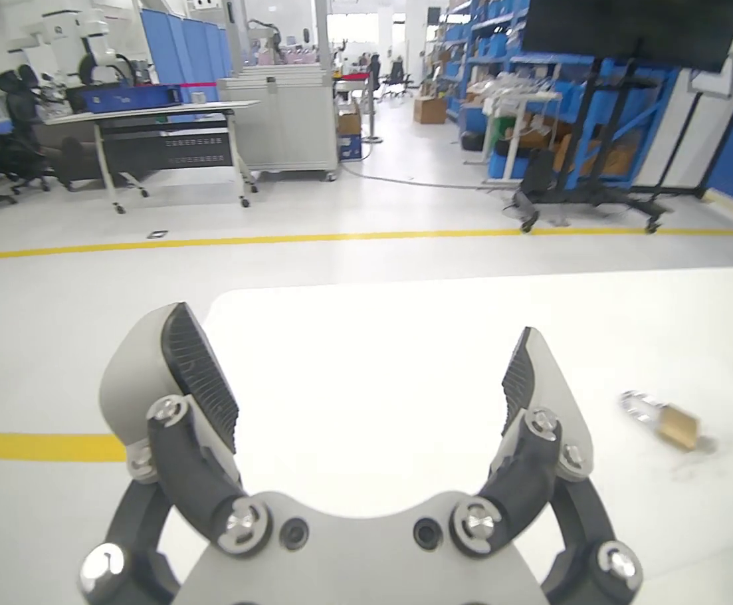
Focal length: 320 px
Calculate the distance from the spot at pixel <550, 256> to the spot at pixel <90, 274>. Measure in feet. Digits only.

9.0

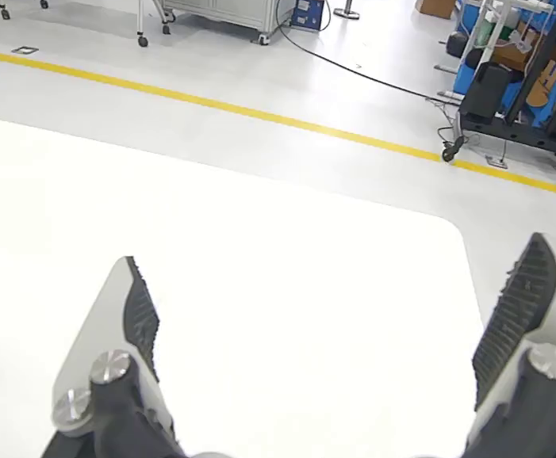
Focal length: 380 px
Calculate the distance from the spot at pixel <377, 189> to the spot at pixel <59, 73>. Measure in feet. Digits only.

6.5

